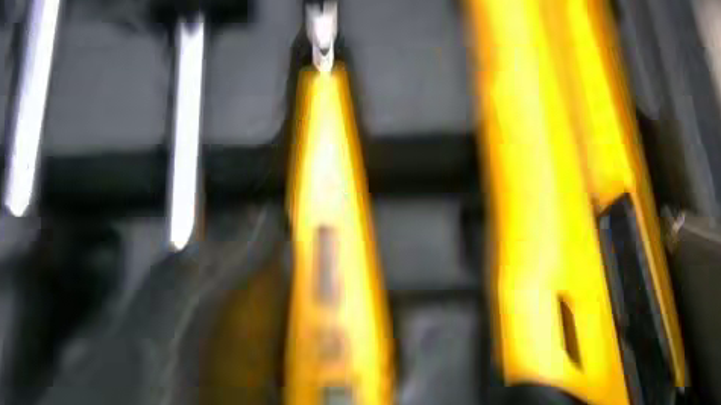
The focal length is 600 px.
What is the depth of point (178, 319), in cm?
6.2
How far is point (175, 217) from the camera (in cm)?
10.1
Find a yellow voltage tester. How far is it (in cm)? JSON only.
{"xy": [591, 379], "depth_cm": 8.7}
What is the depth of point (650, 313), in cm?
9.2
